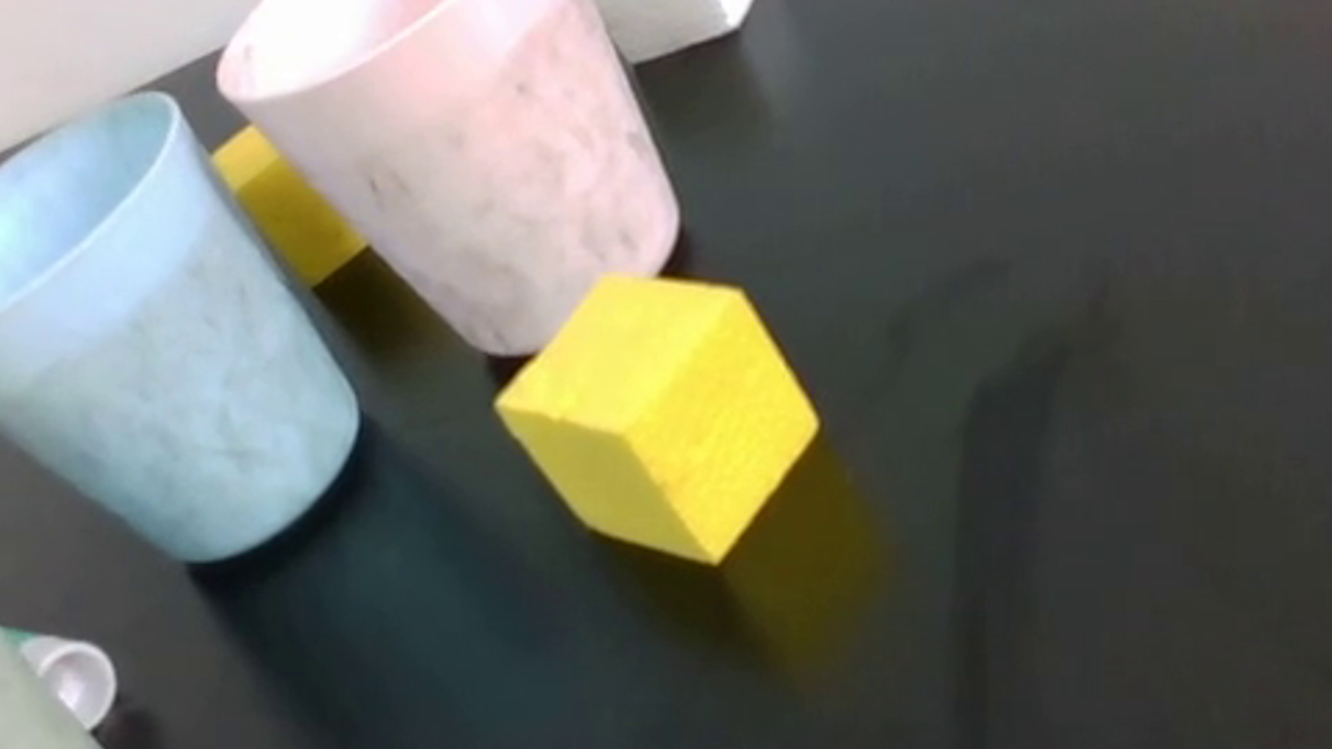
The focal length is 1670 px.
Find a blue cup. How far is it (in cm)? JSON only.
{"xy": [92, 300], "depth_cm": 26.5}
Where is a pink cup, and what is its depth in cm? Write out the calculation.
Position in the image: (425, 65)
Endpoints: (338, 207), (602, 33)
Size in the image = sqrt((602 - 338)^2 + (207 - 33)^2) = 316 px
Physical size ≈ 5.4 cm
Distance = focal length * physical size / size in the image = 1670 * 5.4 / 316 = 28.5 cm
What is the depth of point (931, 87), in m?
0.309
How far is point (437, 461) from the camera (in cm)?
30.8
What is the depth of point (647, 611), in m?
0.253
